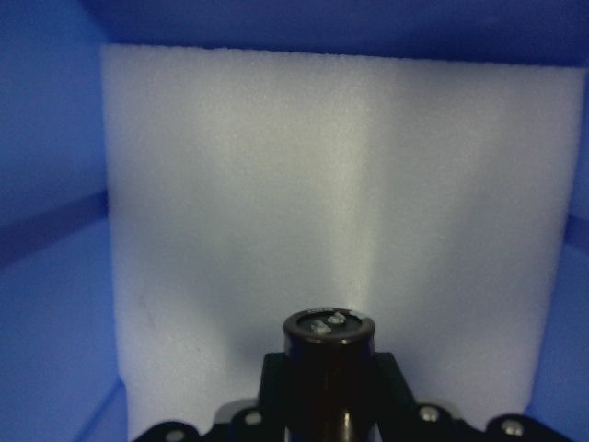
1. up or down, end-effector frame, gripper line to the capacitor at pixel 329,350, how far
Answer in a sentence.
The TCP, moving up or down in the tool frame to center on the capacitor at pixel 329,350, needs to go 0.024 m up.
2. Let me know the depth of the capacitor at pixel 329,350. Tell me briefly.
The capacitor at pixel 329,350 sits 0.126 m from the camera.
